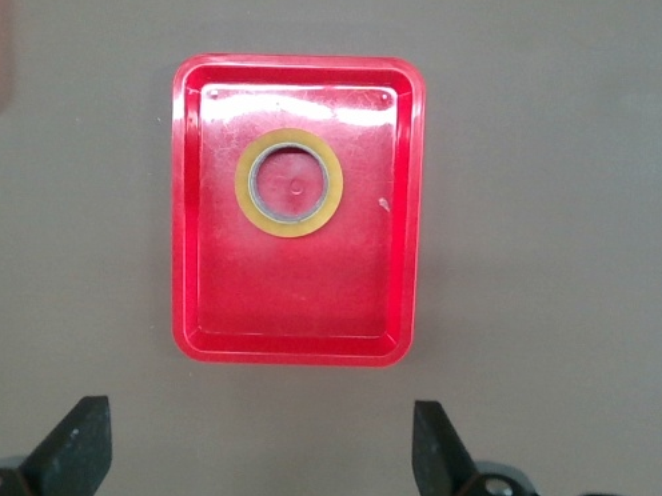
Which object has the greater depth, pixel 240,158 or pixel 625,392?
pixel 625,392
dist pixel 527,55 to the tray at pixel 219,290?
17.0 in
please estimate depth for pixel 284,458
24.7 in
